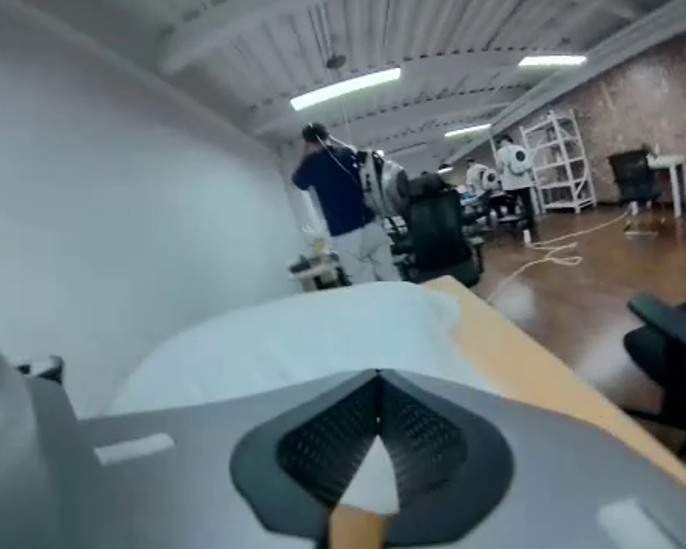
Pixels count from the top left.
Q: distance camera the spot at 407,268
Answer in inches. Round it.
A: 74 inches
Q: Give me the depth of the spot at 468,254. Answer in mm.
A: 1675 millimeters
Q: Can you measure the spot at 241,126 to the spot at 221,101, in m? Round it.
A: 0.46 meters
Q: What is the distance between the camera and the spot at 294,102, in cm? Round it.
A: 210 centimeters
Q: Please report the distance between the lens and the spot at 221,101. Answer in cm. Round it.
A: 223 centimeters
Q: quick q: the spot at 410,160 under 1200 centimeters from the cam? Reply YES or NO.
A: YES
